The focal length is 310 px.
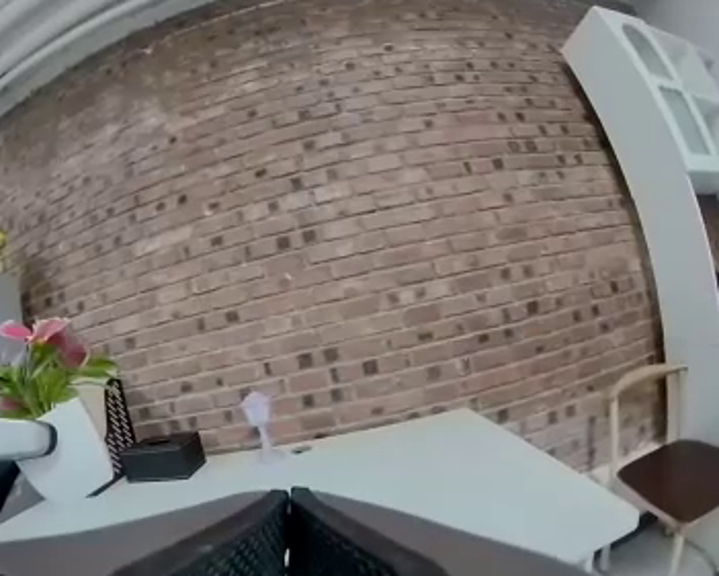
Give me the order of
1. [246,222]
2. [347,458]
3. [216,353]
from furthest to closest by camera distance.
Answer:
[246,222] > [216,353] > [347,458]

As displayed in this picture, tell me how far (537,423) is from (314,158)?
1.078 meters

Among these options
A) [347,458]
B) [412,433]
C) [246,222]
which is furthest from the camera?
[246,222]

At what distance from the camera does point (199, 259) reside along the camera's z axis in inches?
34.00

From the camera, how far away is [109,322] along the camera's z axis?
0.804 metres

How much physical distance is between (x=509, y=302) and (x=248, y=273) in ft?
2.573

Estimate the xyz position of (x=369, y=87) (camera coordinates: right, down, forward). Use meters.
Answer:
(0.055, -0.684, 1.000)

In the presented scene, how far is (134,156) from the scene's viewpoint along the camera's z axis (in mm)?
897

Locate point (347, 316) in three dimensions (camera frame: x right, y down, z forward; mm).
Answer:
(-34, 80, 877)

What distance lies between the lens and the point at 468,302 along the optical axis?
3.006 feet

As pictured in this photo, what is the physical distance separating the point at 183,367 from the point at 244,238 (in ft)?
1.439

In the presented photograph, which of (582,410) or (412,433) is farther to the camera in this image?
(582,410)

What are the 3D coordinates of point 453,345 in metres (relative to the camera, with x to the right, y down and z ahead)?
(0.278, 0.161, 0.893)

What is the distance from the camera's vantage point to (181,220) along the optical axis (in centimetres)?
87.7

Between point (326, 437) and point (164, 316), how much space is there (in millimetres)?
619

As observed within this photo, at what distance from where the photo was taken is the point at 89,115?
0.909 metres

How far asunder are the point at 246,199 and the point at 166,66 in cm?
73.1

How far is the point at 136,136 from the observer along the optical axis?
2.982ft

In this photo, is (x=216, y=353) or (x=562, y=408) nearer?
(x=216, y=353)

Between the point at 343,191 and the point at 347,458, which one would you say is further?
the point at 343,191

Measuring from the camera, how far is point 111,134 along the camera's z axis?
0.904 m

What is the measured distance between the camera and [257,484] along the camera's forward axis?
1.834 feet

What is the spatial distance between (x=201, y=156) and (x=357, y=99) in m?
0.544
